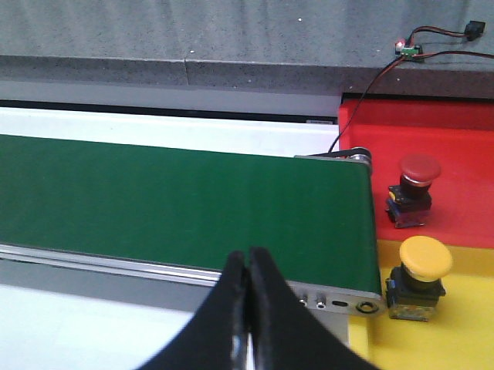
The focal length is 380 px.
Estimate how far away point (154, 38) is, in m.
0.592
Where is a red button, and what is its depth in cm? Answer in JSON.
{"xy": [419, 167], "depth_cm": 36.6}
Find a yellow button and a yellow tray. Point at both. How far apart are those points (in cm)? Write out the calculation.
Yellow button: at (426, 257), depth ≈ 28.9 cm
Yellow tray: at (457, 338), depth ≈ 31.8 cm
Offset in the image plane ≈ 8.3 cm
Depth offset = 31.8 - 28.9 = 2.9 cm
Distance = √(offset in the image plane² + depth offset²) = √(8.3² + 2.9²) = 8.8 cm
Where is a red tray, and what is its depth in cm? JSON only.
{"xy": [450, 131], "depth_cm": 52.9}
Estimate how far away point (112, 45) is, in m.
0.580
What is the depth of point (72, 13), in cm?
70.0
